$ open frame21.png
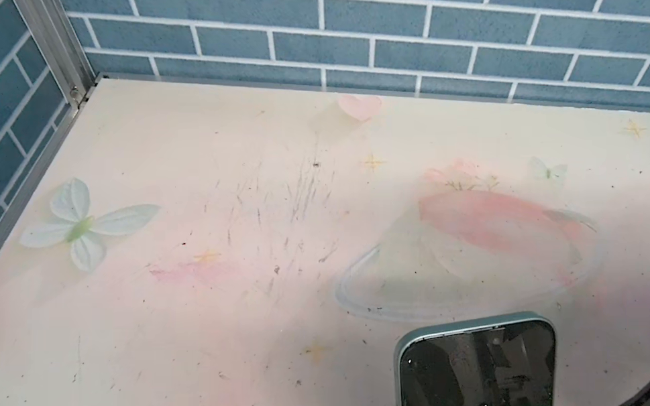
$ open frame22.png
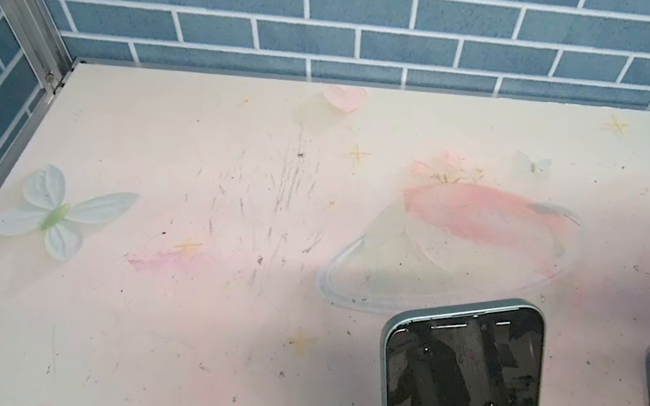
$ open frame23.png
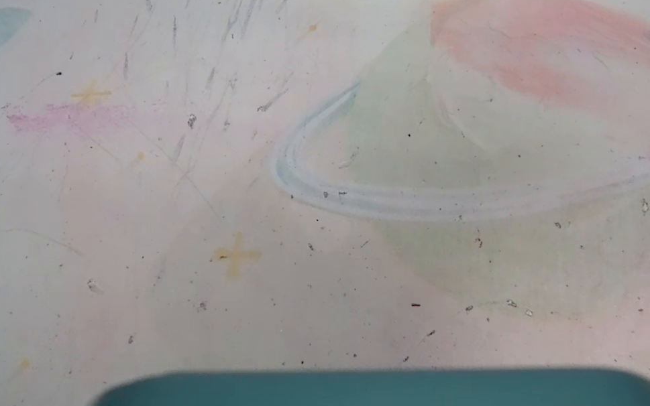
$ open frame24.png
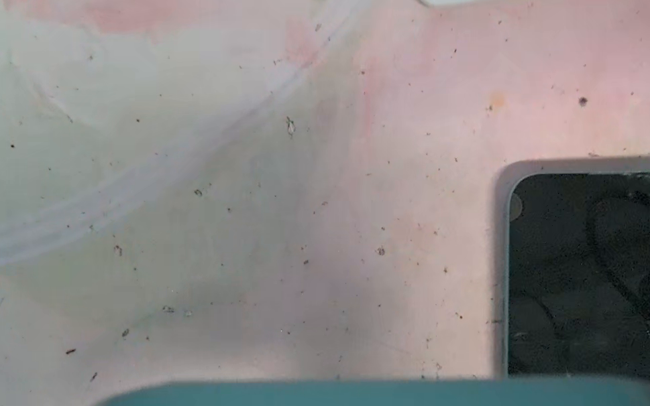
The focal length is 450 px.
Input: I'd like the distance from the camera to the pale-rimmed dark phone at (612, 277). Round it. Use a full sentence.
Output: Seen from the camera, the pale-rimmed dark phone at (612, 277) lies at a depth of 0.15 metres.
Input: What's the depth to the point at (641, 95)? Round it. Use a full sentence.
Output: The distance from the camera to the point at (641, 95) is 0.17 metres.
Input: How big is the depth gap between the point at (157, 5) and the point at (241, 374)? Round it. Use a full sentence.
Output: The point at (157, 5) is farther from the camera than the point at (241, 374) by 0.04 metres.
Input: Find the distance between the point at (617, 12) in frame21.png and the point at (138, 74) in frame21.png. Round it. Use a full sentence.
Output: Between the point at (617, 12) in frame21.png and the point at (138, 74) in frame21.png, the distance is 0.60 metres.
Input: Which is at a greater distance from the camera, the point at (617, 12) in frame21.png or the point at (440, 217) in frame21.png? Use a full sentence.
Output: Of the pair the point at (617, 12) in frame21.png and the point at (440, 217) in frame21.png, the one farther out is the point at (617, 12) in frame21.png.
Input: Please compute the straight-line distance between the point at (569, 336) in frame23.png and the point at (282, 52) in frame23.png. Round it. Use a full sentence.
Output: Taking depth into account, the point at (569, 336) in frame23.png and the point at (282, 52) in frame23.png are 0.23 metres apart.
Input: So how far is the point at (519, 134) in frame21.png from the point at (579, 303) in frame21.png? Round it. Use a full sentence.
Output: The point at (579, 303) in frame21.png lies at a distance from the point at (519, 134) in frame21.png of about 0.22 metres.
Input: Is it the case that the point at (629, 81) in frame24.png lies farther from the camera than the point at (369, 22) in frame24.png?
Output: No.
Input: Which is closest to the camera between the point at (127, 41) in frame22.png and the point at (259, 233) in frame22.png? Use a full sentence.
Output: Of the point at (127, 41) in frame22.png and the point at (259, 233) in frame22.png, the lower depth value goes to the point at (259, 233) in frame22.png.
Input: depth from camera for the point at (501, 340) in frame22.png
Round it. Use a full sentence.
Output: The point at (501, 340) in frame22.png sits 0.18 metres from the camera.
